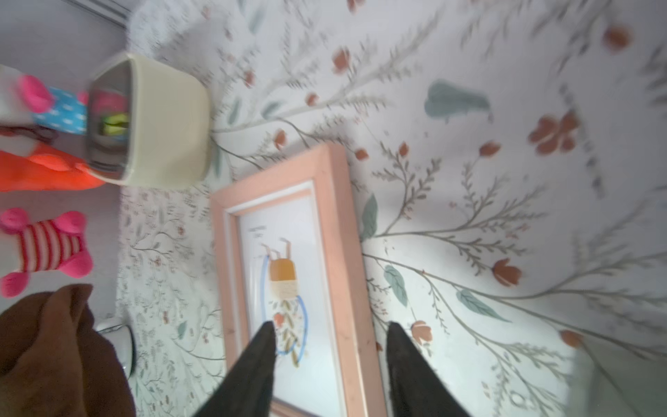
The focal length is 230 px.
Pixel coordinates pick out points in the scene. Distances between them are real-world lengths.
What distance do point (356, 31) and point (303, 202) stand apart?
0.387 feet

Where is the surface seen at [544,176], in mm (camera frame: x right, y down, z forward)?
(96, -12, 104)

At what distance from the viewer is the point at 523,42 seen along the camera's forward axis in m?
0.109

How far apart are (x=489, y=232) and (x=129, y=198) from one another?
54.3 centimetres

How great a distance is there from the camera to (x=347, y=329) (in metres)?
0.141

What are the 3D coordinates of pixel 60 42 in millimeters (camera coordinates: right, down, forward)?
(-502, -279, 430)

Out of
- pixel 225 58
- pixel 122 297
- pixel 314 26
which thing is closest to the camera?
pixel 314 26

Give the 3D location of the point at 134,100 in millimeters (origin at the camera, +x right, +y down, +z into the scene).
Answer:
(-171, -84, 202)

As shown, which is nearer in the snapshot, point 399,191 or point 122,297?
point 399,191

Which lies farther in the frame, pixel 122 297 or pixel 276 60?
pixel 122 297

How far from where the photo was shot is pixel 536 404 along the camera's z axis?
0.104m

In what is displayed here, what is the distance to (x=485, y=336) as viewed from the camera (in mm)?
115

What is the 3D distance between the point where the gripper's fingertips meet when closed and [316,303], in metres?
0.082

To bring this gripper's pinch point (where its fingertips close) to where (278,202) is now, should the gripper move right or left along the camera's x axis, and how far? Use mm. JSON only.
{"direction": "left", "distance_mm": 44}

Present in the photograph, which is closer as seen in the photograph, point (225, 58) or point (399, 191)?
point (399, 191)

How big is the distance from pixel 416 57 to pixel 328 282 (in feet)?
0.452

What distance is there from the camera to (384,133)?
0.147 m

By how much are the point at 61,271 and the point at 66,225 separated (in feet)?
0.273

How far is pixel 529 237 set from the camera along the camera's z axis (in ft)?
0.349

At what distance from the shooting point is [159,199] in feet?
1.139

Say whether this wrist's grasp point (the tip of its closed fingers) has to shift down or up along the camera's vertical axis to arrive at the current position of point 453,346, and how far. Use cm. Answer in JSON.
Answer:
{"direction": "down", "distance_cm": 2.0}

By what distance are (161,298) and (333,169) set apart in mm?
344

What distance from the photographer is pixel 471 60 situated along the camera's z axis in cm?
12.1

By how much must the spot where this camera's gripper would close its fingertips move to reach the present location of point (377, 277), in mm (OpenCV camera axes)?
(29, -7, 53)

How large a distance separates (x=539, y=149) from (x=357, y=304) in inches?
4.68

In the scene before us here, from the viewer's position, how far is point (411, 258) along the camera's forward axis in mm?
136

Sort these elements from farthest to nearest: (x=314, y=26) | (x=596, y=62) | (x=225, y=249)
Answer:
1. (x=225, y=249)
2. (x=314, y=26)
3. (x=596, y=62)
